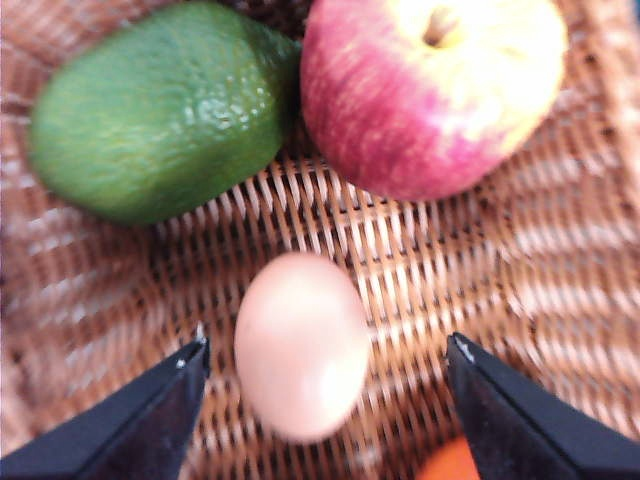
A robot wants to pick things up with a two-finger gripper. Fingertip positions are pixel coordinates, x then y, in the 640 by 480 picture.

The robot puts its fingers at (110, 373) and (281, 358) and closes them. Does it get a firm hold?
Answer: No

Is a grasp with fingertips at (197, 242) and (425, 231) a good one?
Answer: No

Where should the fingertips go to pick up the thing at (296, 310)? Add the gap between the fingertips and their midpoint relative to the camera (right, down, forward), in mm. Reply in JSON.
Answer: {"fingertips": [[213, 328], [393, 330]], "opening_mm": 65, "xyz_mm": [-10, 33, 165]}

